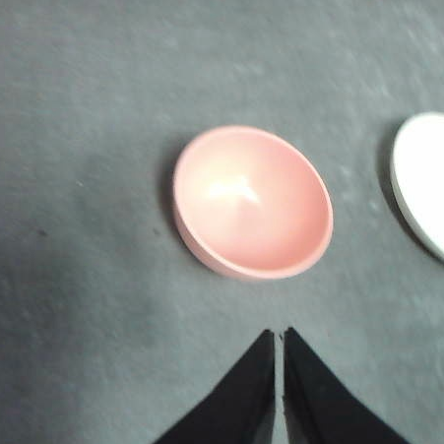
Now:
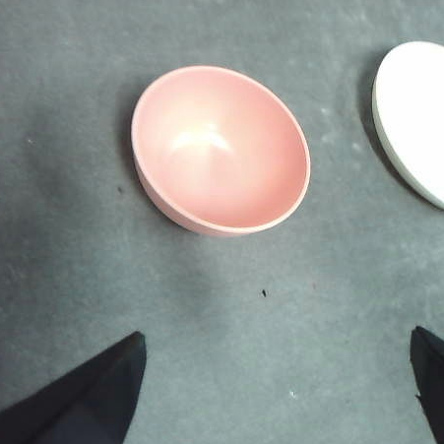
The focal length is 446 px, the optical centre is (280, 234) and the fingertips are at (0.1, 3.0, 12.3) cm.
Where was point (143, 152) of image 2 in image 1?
[182, 199]
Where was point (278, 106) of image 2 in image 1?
[304, 165]
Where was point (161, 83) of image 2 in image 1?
[201, 140]
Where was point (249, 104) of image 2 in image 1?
[279, 162]
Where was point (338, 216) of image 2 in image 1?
[354, 268]
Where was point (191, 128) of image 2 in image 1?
[224, 181]
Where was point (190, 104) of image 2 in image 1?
[225, 160]
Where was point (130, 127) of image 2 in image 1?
[171, 177]
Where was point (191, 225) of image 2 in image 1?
[218, 268]
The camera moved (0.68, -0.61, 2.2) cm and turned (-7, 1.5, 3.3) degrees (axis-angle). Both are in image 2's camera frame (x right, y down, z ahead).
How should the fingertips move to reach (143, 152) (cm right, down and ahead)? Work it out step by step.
In image 1: (182, 199)
Lens distortion: small
Corrected for the turn = (182, 199) rotated by (7, -1.5, -3.3) degrees = (164, 149)
Shift in x = 164 − 143 = 21 px
Pixels from centre = 164 − 280 = -116 px
Depth = (focal length × move right − pixels from centre × move ahead) / shift = (446 × 0.68 − (-116) × 2.2) / 21 = (303.28 − (-255.2)) / 21 = 558.48 / 21 = 26.6 cm
Right of the camera = (x − centre x) × depth / focal length = (143 − 280) × 26.6 / 446 = -8.2 cm
Down from the camera = (y − centre y) × depth / focal length = (152 − 234) × 26.6 / 446 = -4.9 cm
Offset = (right, down, depth) − fingertips = (-8.2, -4.9, 26.6) − (0.1, 3.0, 12.3) = (-8.3, -7.9, 14.3) cm
If I closed now, would that point be between the fingertips? no
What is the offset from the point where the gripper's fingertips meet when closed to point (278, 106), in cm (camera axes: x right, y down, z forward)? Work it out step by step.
In image 1: (304, 165)
Lens distortion: small
Corrected for the turn = (304, 165) rotated by (7, -1.5, -3.3) degrees = (287, 107)
Shift in x = 287 − 278 = 9 px, too small to triangulate
Estimated depth ≈ 32.7 cm
Right of the camera = (x − centre x) × depth / focal length = (278 − 280) × 32.7 / 446 = -0.1 cm
Down from the camera = (y − centre y) × depth / focal length = (106 − 234) × 32.7 / 446 = -9.4 cm
Offset = (right, down, depth) − fingertips = (-0.1, -9.4, 32.7) − (0.1, 3.0, 12.3) = (-0.2, -12.4, 20.4) cm
If I closed now, would that point be between the fingertips? no
